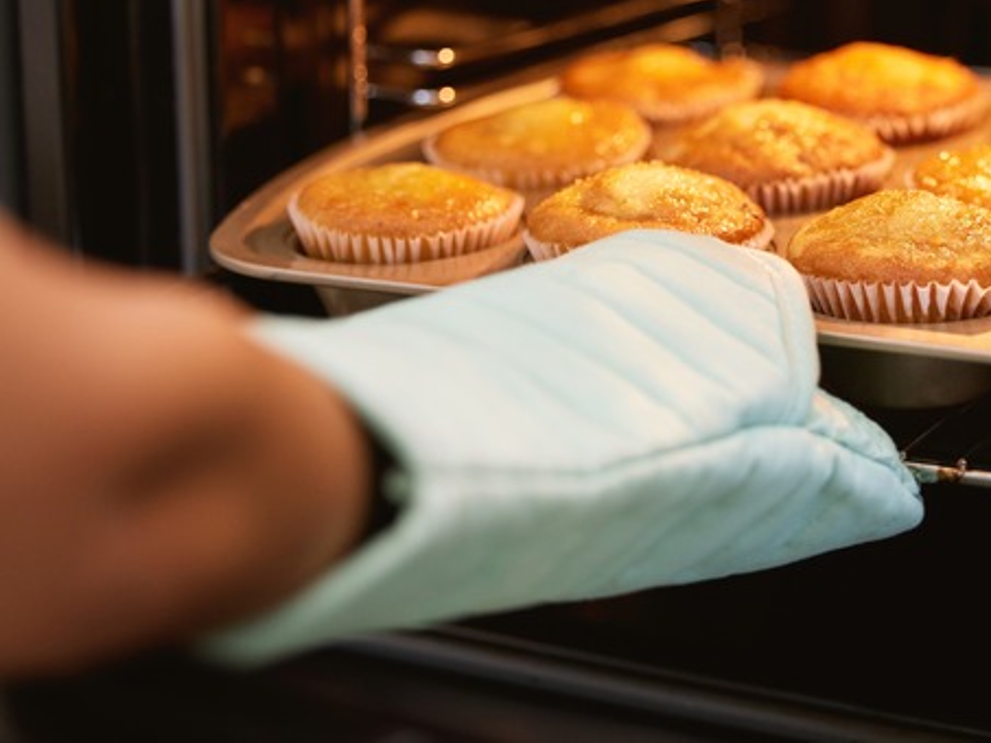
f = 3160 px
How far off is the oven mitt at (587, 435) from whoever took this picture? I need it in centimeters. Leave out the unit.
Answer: 67.9
